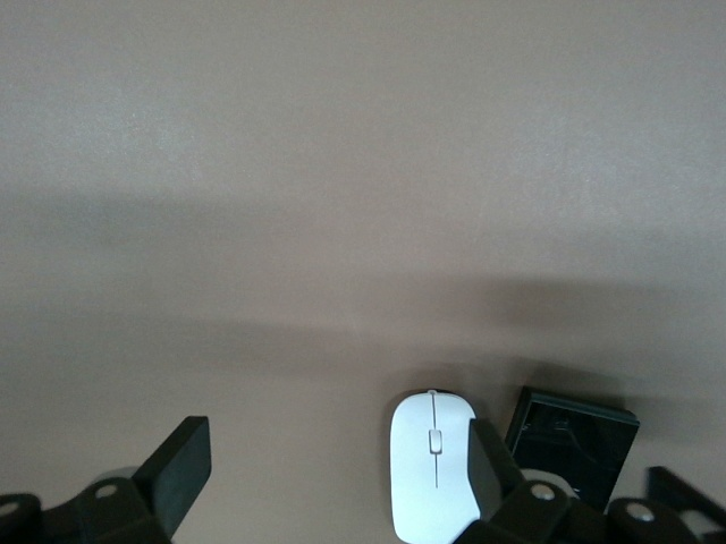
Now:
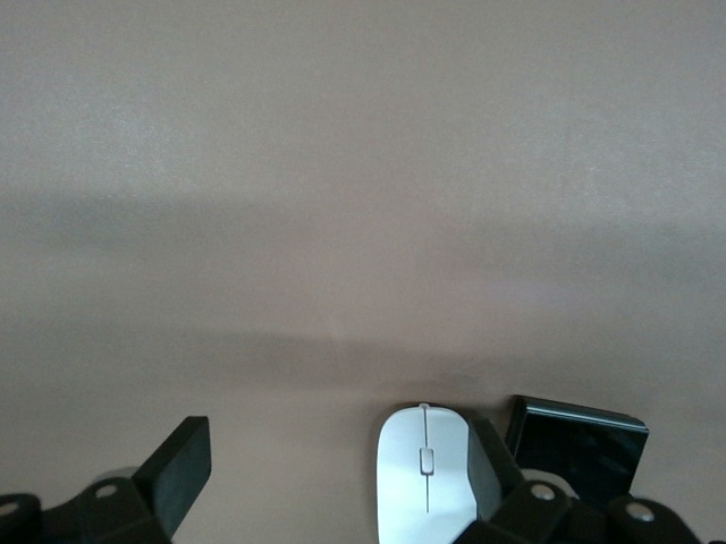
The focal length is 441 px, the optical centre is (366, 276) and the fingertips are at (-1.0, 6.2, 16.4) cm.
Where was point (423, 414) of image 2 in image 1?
[432, 399]
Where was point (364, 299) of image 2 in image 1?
[379, 295]
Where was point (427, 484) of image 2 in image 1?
[436, 462]
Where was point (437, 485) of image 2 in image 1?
[445, 463]
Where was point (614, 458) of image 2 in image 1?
[607, 446]
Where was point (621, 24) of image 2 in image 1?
[614, 52]
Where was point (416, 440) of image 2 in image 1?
[426, 423]
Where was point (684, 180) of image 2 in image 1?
[670, 192]
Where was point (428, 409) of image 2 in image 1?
[436, 395]
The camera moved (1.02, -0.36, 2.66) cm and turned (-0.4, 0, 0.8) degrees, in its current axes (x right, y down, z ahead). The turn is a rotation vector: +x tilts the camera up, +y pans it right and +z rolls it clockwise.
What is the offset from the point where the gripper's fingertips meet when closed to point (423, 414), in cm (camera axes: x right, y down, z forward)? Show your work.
Match in image 1: (432, 399)
Lens distortion: small
Corrected for the turn = (432, 399) rotated by (0.4, 0, -0.8) degrees = (434, 395)
Disparity in y = 395 - 414 = -19 px
Pixels from centre = 395 - 276 = 119 px
Depth = (focal length * move down - pixels from centre * move ahead) / disparity = (441 * (-0.36) - 119 * 2.66) / (-19) = (-158.76 - 316.54) / (-19) = -475.3 / (-19) = 25.0 cm
Right of the camera = (x - centre x) * depth / focal length = (423 - 366) * 25.0 / 441 = 3.2 cm
Down from the camera = (y - centre y) * depth / focal length = (414 - 276) * 25.0 / 441 = 7.8 cm
Offset = (right, down, depth) - fingertips = (3.2, 7.8, 25.0) - (-1.0, 6.2, 16.4) = (4.2, 1.6, 8.6) cm
Would the fingertips close on that exact spot? no
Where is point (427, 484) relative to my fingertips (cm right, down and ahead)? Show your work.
Match in image 1: (436, 462)
Lens distortion: small
Corrected for the turn = (436, 462) rotated by (0.4, 0, -0.8) degrees = (438, 457)
Disparity in y = 457 - 484 = -27 px
Pixels from centre = 457 - 276 = 181 px
Depth = (focal length * move down - pixels from centre * move ahead) / disparity = (441 * (-0.36) - 181 * 2.66) / (-27) = (-158.76 - 481.46) / (-27) = -640.22 / (-27) = 23.7 cm
Right of the camera = (x - centre x) * depth / focal length = (427 - 366) * 23.7 / 441 = 3.3 cm
Down from the camera = (y - centre y) * depth / focal length = (484 - 276) * 23.7 / 441 = 11.2 cm
Offset = (right, down, depth) - fingertips = (3.3, 11.2, 23.7) - (-1.0, 6.2, 16.4) = (4.3, 5.0, 7.3) cm
Would the fingertips close on that exact spot? no
